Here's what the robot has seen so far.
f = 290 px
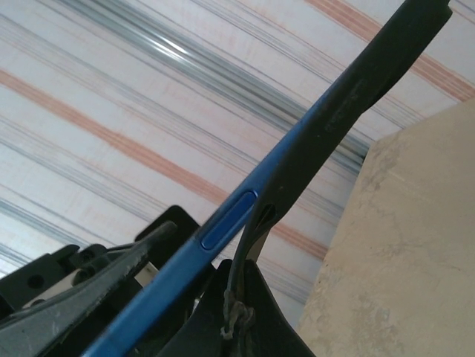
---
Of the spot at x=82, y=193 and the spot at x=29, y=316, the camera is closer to the spot at x=29, y=316.
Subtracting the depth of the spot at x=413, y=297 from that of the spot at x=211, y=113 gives 33.1 centimeters.
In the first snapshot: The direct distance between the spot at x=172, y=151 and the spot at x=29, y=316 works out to 57.5 centimeters.
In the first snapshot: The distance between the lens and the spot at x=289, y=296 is 64.8 centimeters.
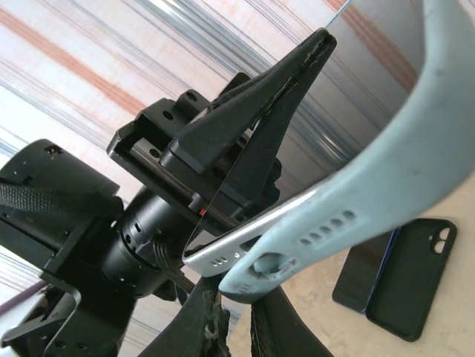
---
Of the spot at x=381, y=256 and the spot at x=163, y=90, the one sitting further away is the spot at x=163, y=90.
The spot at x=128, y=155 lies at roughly 14.1 centimeters from the camera.
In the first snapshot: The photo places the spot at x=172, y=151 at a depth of 65.8 centimeters.
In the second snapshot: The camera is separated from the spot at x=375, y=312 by 37.1 centimeters.
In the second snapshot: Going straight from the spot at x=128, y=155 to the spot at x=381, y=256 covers 38.9 centimeters.
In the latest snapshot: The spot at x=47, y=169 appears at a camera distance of 18.9 centimeters.
